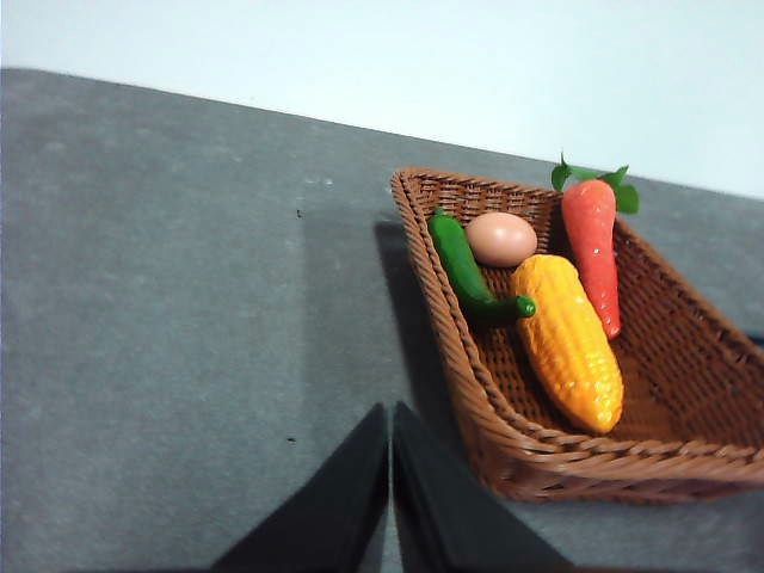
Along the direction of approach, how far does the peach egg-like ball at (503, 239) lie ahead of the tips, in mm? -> roughly 302mm
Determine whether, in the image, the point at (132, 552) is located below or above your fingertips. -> below
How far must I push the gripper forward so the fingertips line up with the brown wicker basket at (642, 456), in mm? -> roughly 77mm
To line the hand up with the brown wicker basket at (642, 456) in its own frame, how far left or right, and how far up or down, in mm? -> right by 101mm / down by 70mm
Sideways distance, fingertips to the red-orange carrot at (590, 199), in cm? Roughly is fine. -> right by 16cm
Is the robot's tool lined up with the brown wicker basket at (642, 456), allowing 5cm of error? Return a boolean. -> false
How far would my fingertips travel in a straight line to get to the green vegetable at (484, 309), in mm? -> roughly 223mm
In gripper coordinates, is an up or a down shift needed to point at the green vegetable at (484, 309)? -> down
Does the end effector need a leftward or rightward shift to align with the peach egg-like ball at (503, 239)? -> right
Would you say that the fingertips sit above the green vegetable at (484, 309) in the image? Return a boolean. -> false
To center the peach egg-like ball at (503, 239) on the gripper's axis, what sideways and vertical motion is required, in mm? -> right by 86mm / down by 42mm
